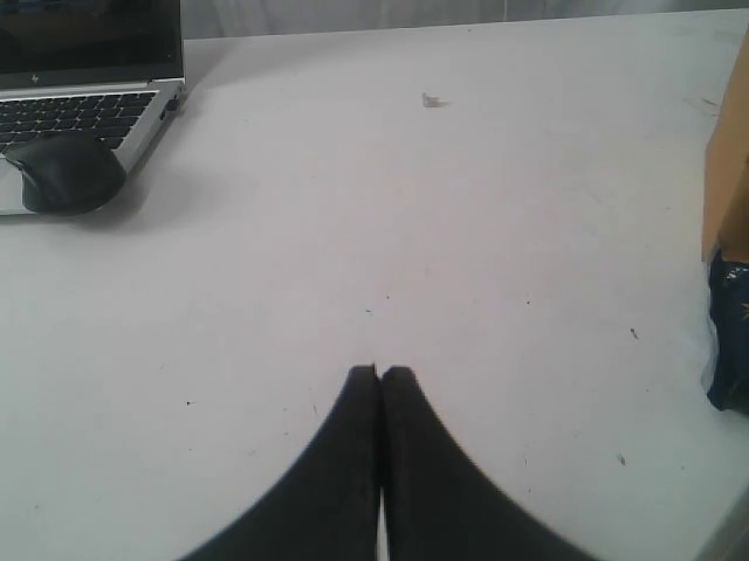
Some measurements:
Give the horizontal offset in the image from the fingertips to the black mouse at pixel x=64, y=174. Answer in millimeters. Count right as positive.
-198
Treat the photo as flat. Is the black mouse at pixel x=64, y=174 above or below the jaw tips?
above
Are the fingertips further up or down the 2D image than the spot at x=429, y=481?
up
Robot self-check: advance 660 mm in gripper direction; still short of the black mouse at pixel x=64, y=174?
no
